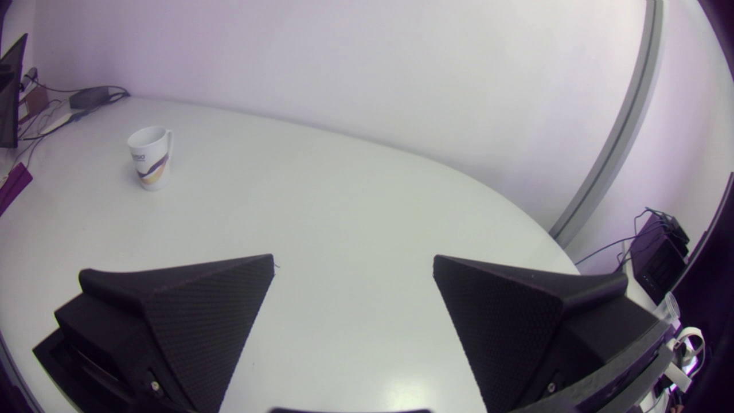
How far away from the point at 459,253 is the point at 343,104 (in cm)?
48.1

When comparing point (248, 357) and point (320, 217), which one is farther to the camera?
point (320, 217)

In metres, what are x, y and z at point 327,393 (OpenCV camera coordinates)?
(-0.031, 0.215, 0.220)

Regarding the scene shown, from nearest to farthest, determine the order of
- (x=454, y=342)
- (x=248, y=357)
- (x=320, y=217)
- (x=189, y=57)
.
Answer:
(x=248, y=357), (x=454, y=342), (x=320, y=217), (x=189, y=57)

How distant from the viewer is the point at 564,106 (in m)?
0.56

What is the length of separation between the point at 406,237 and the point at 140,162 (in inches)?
19.41

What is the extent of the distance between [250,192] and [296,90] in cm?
36.5

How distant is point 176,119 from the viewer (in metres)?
0.62

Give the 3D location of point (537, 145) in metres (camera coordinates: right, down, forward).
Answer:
(0.542, -0.146, 0.646)

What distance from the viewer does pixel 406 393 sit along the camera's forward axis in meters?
0.23

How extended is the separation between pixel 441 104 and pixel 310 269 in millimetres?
533

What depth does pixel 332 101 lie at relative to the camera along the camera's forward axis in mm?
683

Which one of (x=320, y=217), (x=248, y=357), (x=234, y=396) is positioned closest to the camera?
(x=234, y=396)

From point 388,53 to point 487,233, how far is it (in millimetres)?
485

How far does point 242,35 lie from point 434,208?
68.1cm

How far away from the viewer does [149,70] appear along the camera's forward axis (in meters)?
0.66

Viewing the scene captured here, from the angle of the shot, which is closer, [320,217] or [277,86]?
[320,217]

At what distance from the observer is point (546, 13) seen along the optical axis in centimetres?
42.3

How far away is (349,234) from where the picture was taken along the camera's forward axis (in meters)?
0.42

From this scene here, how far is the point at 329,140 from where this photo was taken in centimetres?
67.4

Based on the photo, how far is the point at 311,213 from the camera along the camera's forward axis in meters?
0.44

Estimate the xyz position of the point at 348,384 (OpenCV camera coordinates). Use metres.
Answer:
(-0.009, 0.210, 0.234)

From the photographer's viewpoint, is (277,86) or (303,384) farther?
(277,86)
